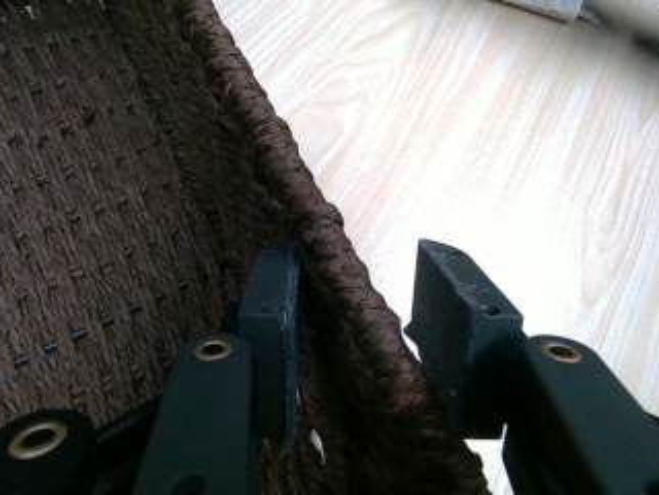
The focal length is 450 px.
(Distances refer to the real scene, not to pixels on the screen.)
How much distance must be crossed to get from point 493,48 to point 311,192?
0.911 ft

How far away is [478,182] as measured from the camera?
0.853ft

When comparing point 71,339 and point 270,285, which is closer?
point 270,285

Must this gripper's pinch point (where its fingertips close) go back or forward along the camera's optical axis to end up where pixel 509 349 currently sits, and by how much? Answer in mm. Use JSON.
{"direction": "back", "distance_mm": 38}

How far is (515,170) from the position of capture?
0.270 metres

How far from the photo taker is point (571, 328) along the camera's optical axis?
0.229m

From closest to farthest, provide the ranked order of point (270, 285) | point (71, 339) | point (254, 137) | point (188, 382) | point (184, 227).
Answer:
point (188, 382) → point (270, 285) → point (254, 137) → point (71, 339) → point (184, 227)

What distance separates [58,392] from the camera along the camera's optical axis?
0.167 meters

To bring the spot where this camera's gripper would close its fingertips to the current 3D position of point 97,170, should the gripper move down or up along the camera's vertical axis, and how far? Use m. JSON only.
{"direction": "up", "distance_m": 0.044}

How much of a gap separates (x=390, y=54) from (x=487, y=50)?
7.4 cm

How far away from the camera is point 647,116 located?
315 millimetres

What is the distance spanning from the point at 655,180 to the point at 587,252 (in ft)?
0.284

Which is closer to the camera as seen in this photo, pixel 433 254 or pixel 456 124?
pixel 433 254

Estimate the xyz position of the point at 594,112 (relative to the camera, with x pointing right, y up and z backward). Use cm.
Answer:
(18.0, 9.2, -30.6)

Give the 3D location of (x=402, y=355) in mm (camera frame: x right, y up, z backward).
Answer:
(13, -20, -82)

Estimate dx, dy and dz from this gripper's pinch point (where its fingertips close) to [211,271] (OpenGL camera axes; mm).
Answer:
(-60, -3, -87)

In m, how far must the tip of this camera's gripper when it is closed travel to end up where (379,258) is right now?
0.114

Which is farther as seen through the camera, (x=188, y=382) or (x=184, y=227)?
(x=184, y=227)

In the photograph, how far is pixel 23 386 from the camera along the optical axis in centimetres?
16.5

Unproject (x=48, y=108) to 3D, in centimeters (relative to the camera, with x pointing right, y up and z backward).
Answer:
(-14.0, 6.9, -21.8)

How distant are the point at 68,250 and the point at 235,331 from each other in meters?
0.150

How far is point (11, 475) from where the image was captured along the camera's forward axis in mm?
49

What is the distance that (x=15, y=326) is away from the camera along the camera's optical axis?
174 mm

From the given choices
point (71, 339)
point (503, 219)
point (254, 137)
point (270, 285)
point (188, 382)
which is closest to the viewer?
point (188, 382)

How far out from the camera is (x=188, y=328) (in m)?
0.188

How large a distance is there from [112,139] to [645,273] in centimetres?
29.6

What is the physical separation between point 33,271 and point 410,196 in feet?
0.604
